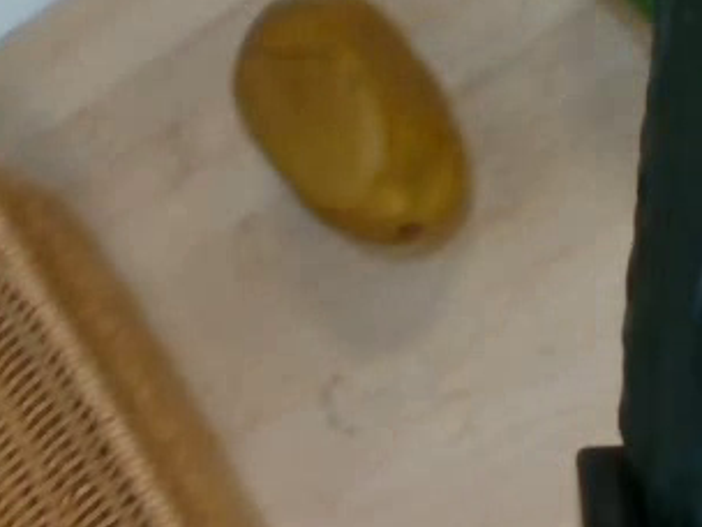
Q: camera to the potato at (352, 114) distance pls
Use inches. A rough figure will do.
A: 17 in
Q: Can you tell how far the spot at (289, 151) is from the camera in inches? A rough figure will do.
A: 17 in
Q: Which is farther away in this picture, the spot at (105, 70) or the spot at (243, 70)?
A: the spot at (105, 70)
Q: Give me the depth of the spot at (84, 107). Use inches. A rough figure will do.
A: 22 in
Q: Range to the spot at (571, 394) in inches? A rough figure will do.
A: 17 in
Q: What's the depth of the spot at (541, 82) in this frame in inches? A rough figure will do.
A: 18 in
